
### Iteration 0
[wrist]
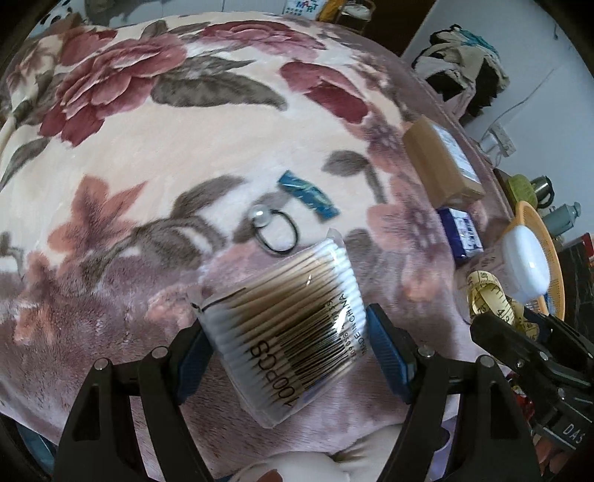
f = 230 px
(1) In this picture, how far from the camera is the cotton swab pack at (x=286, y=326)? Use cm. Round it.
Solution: around 9 centimetres
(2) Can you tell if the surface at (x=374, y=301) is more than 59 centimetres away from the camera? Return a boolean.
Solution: false
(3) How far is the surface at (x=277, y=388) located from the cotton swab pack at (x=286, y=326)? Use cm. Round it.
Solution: around 3 centimetres
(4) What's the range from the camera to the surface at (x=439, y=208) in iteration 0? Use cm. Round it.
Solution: around 33 centimetres
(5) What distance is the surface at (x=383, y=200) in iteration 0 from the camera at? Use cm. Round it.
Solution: around 30 centimetres

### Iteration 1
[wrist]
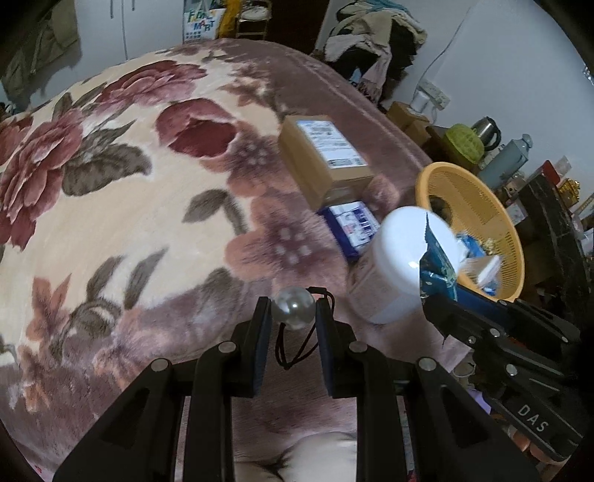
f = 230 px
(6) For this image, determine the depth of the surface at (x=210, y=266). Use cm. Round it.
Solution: around 29 centimetres
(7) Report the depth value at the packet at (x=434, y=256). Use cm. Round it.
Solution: around 11 centimetres
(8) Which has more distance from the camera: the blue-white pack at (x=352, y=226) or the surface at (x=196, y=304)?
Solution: the blue-white pack at (x=352, y=226)
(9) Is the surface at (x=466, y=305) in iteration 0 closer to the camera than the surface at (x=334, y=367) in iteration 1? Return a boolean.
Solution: false
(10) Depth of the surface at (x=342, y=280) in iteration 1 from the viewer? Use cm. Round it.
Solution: around 32 centimetres
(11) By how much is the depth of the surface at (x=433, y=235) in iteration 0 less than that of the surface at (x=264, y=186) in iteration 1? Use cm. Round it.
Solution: 7 centimetres
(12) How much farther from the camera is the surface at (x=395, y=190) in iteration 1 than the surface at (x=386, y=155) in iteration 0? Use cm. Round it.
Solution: 8 centimetres
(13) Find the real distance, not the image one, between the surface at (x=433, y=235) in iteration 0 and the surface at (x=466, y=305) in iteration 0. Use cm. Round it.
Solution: around 12 centimetres
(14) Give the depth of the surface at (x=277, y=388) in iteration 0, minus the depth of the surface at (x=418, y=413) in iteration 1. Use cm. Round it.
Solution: 4 centimetres
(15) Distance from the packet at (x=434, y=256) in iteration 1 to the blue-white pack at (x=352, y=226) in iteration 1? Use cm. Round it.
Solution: around 24 centimetres
